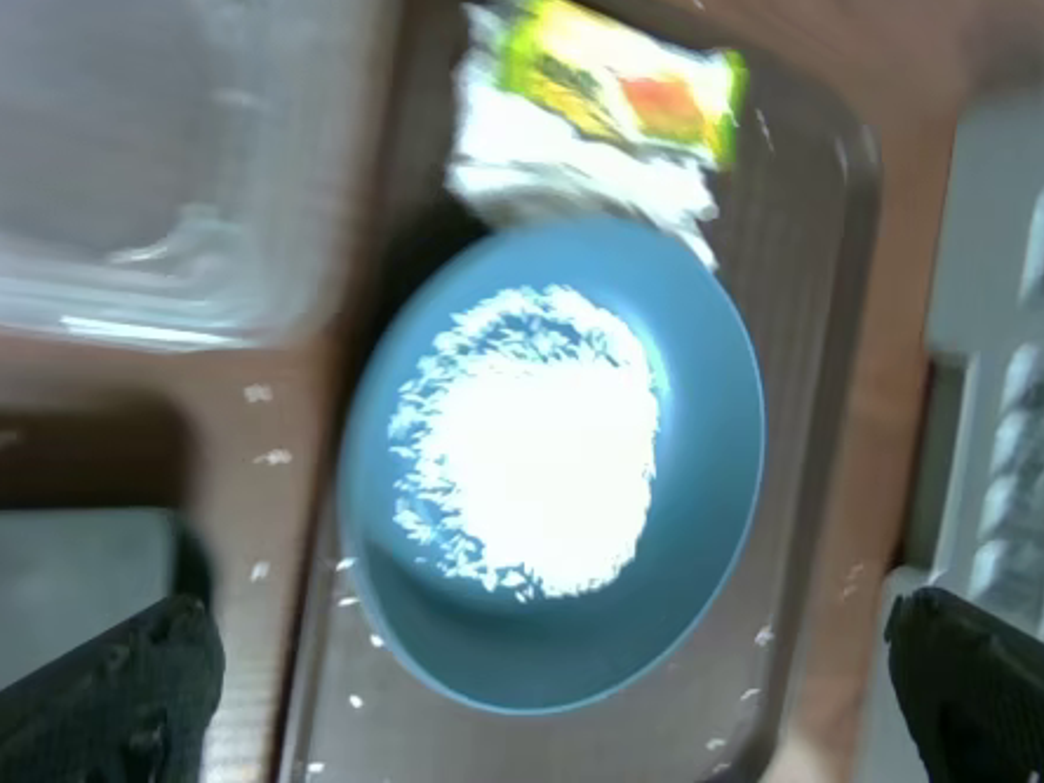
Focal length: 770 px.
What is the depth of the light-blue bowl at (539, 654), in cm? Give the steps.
Actual size ≈ 20.6 cm
Opposite edges: (552, 224), (552, 711)
Size in the image = 711 - 224 = 487 px
Distance = focal length * actual size / size in the image = 770 * 20.6 / 487 = 32.6 cm
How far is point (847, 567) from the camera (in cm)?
49.3
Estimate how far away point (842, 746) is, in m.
0.51
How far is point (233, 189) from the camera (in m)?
0.27
